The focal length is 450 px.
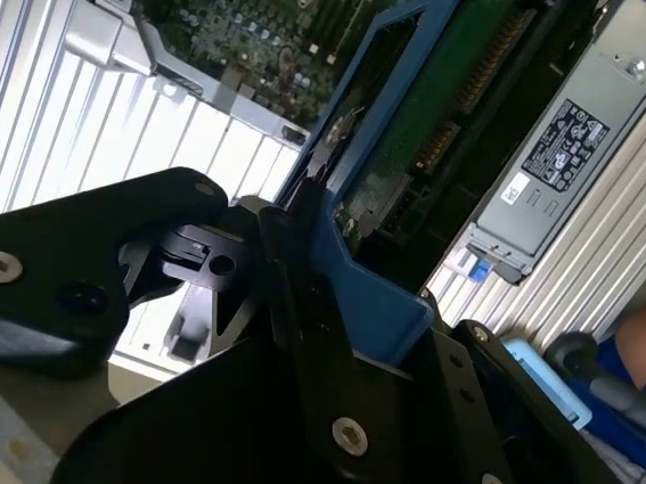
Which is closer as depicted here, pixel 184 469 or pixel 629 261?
pixel 184 469

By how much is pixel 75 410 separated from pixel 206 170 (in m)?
0.474

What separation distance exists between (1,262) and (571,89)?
1.318 feet

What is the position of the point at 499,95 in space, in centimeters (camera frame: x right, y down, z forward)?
(4.4, -3.7, 11.3)

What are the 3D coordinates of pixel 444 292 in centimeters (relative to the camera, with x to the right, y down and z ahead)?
(15.8, 6.5, 58.6)

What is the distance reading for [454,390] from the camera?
92 millimetres

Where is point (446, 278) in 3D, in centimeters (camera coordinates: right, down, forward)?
(15.7, 4.7, 57.8)

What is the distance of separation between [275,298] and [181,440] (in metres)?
0.035

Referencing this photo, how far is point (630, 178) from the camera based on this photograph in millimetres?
557

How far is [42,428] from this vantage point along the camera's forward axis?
0.059 m

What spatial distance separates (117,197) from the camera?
9.4 cm

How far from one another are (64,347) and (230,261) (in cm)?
5.2

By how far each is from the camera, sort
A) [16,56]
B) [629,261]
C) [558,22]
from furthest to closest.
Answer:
[629,261], [16,56], [558,22]

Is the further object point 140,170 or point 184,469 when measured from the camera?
point 140,170

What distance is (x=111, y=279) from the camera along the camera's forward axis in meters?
0.074

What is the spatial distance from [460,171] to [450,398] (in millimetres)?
57

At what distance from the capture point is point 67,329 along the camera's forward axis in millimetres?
63

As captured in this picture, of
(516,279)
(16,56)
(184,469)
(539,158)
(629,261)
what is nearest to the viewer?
(184,469)

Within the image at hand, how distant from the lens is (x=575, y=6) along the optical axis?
0.354 feet

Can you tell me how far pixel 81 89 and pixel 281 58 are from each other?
21.7 centimetres

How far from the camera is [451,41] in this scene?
12.0 centimetres

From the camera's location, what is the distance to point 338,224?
0.430 ft

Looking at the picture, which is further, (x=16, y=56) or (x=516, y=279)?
(x=16, y=56)
